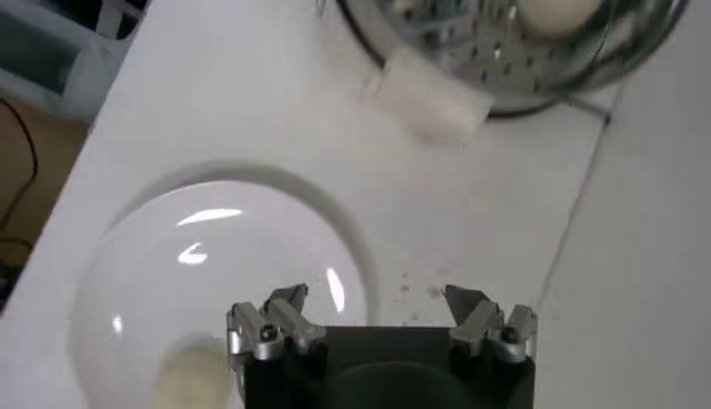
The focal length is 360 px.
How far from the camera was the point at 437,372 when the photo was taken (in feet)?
0.44

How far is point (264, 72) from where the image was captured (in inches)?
17.11

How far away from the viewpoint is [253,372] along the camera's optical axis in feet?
0.44

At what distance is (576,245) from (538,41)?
312 millimetres

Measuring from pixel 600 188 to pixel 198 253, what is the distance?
551 mm

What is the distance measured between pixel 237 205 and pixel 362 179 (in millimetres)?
154

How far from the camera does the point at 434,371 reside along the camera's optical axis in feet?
0.45

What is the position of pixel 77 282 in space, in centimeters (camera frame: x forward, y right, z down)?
(38.0, -29.8, 8.1)

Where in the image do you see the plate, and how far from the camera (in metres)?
(133, 278), 0.406 metres

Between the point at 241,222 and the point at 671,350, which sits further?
the point at 671,350

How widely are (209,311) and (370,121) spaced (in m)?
0.30

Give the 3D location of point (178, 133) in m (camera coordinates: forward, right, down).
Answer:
(0.418, -0.209, -0.083)

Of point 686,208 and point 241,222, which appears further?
point 686,208

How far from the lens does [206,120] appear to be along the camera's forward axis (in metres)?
0.42

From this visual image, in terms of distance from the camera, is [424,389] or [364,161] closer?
[424,389]

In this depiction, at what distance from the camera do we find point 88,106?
0.86m

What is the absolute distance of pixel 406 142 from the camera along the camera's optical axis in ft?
1.54

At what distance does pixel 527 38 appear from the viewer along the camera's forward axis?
340 millimetres
